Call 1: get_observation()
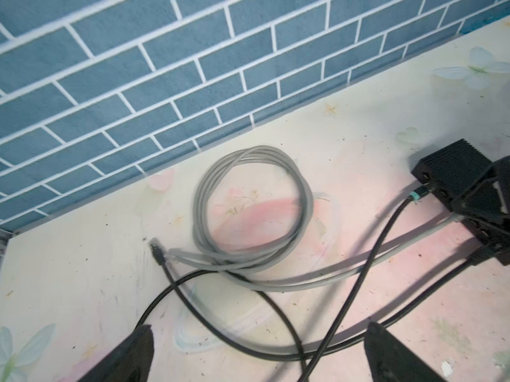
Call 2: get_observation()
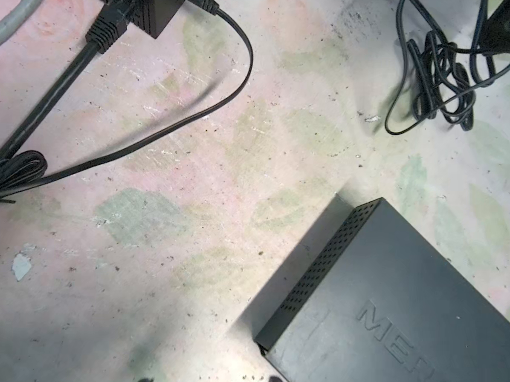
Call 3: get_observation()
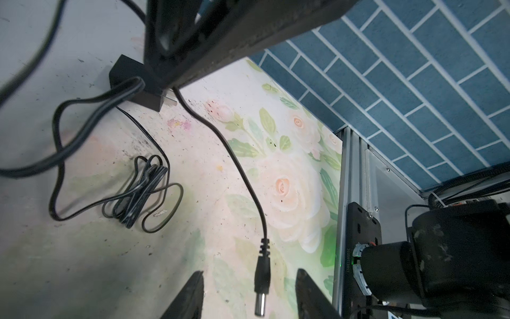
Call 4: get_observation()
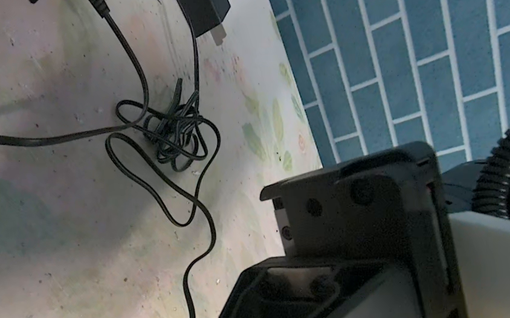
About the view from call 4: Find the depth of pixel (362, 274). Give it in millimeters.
Seen from the camera, pixel (362, 274) lies at a depth of 124 millimeters.

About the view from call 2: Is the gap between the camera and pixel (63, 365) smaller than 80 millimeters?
No.

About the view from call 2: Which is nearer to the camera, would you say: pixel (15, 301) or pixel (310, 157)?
Of pixel (310, 157) and pixel (15, 301), the one nearer the lens is pixel (15, 301).

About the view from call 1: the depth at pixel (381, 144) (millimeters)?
The distance from the camera to pixel (381, 144) is 347 millimeters.

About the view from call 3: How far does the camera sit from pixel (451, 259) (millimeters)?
The camera is separated from pixel (451, 259) by 152 millimeters.

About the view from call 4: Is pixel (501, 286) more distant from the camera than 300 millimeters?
No.

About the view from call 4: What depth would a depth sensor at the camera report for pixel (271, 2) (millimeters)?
Pixel (271, 2) lies at roughly 638 millimeters from the camera.

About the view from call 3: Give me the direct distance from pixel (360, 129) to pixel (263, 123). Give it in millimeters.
The estimated distance from pixel (263, 123) to pixel (360, 129) is 287 millimeters.

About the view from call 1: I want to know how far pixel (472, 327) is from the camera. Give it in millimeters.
As far as I can tell, pixel (472, 327) is 211 millimeters from the camera.

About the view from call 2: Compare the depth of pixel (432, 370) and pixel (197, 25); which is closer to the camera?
Of pixel (432, 370) and pixel (197, 25), the one in front from the camera's view is pixel (432, 370).

